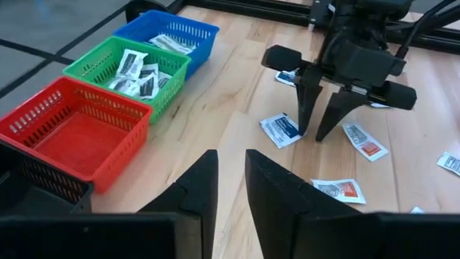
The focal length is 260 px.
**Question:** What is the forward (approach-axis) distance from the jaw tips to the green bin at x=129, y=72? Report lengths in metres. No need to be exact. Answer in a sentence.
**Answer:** Ignoring sideways offset, the green bin at x=129, y=72 is ahead of the fingertips along the approach axis by 0.31 metres.

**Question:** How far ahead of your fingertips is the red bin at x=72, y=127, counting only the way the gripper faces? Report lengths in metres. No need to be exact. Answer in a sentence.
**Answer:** The axial distance from the jaws to the red bin at x=72, y=127 is 0.24 metres.

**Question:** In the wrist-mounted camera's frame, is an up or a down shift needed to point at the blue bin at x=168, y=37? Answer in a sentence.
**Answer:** As shown by the wrist cam, the gripper reaches the blue bin at x=168, y=37 in aim by moving up.

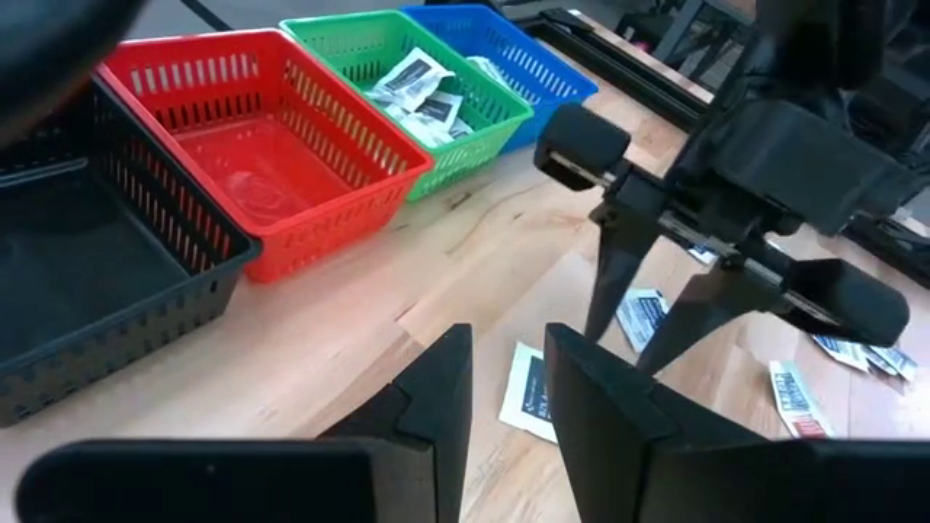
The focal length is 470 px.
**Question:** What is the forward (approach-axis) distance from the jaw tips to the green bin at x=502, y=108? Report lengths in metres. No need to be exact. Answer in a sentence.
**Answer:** Ignoring sideways offset, the green bin at x=502, y=108 is ahead of the fingertips along the approach axis by 0.27 metres.

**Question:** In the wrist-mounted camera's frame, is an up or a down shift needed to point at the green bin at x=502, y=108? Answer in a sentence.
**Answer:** As shown by the wrist cam, the gripper reaches the green bin at x=502, y=108 in aim by moving up.

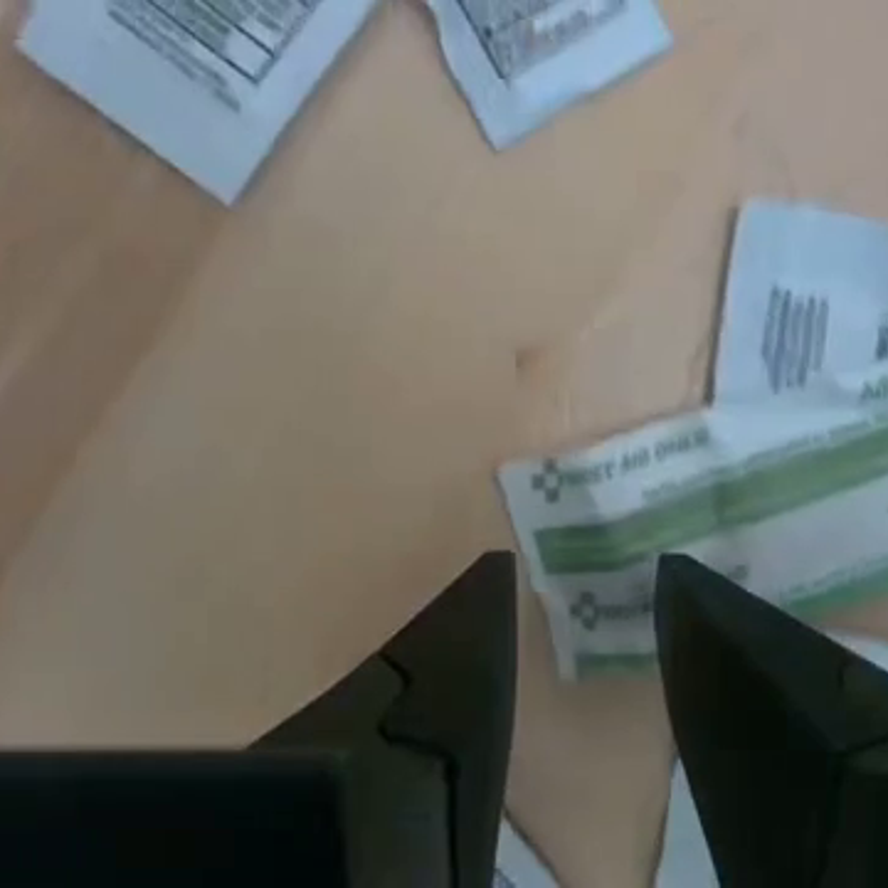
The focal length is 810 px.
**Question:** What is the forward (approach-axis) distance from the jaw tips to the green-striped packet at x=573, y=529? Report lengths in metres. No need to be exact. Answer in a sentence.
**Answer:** Ignoring sideways offset, the green-striped packet at x=573, y=529 is ahead of the fingertips along the approach axis by 0.01 metres.

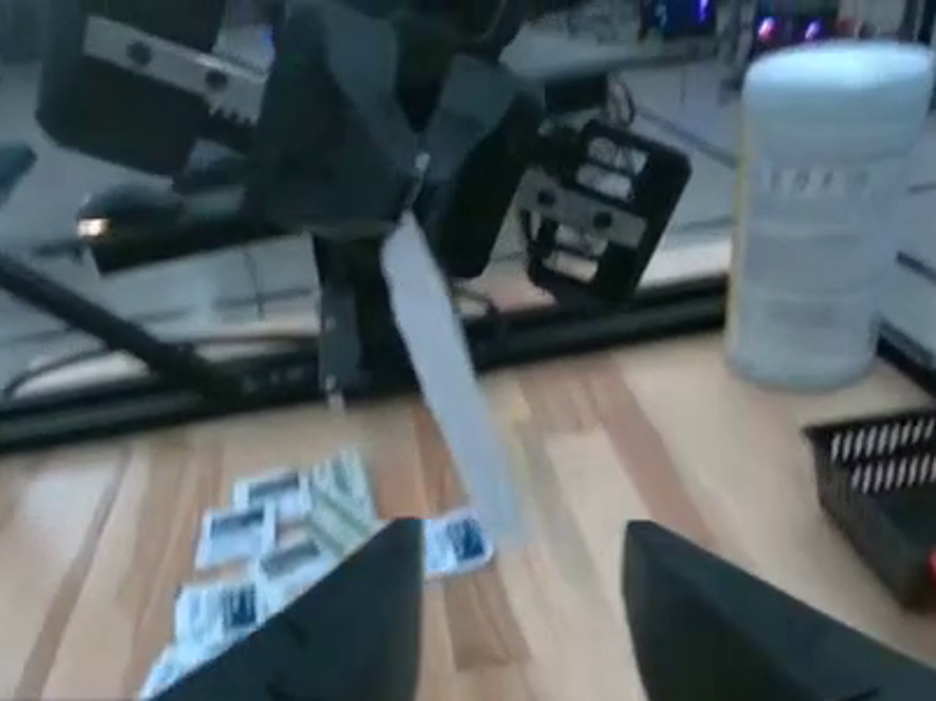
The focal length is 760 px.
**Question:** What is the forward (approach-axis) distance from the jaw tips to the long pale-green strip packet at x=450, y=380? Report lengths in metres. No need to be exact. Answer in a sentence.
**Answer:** Ignoring sideways offset, the long pale-green strip packet at x=450, y=380 is ahead of the fingertips along the approach axis by 0.07 metres.

